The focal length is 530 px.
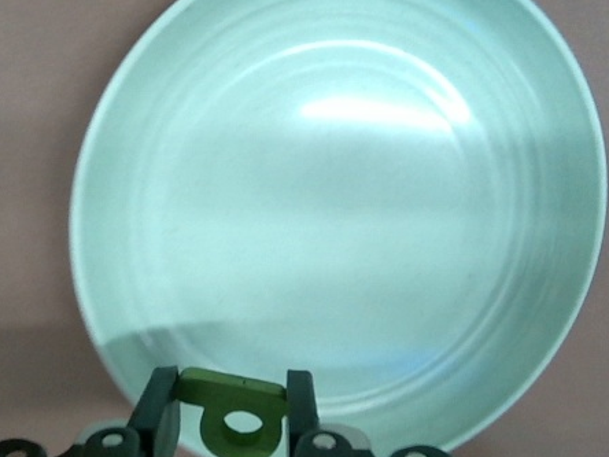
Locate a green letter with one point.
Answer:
(237,420)

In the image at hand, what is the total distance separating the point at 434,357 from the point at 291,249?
0.261 feet

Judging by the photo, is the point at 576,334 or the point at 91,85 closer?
the point at 91,85

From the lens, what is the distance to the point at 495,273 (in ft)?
0.757

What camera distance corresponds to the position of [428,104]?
213 millimetres

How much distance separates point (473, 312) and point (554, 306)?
3.1 centimetres

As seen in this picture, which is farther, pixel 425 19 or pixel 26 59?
pixel 425 19

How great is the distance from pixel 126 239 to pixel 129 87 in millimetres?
53

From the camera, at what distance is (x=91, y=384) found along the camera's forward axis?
0.204 meters

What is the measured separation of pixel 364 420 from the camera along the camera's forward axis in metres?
0.225

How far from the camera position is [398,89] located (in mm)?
207

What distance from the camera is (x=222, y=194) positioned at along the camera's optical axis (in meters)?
0.198

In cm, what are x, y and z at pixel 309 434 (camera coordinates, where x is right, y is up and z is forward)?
(0.1, -4.7, 12.2)

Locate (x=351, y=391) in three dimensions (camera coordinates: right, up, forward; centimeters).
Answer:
(2.0, -6.9, 22.7)

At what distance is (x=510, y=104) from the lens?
0.212 meters

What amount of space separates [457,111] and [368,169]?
0.138 feet

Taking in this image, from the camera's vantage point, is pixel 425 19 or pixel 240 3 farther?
pixel 425 19

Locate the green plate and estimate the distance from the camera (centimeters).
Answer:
(232, 98), 19.0 centimeters

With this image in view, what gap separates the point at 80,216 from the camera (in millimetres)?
162
